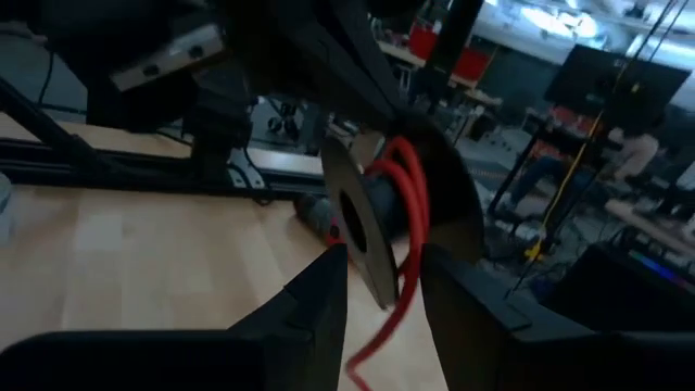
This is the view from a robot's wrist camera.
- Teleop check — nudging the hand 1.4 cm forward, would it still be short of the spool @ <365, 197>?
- yep
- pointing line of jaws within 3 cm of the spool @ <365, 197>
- yep
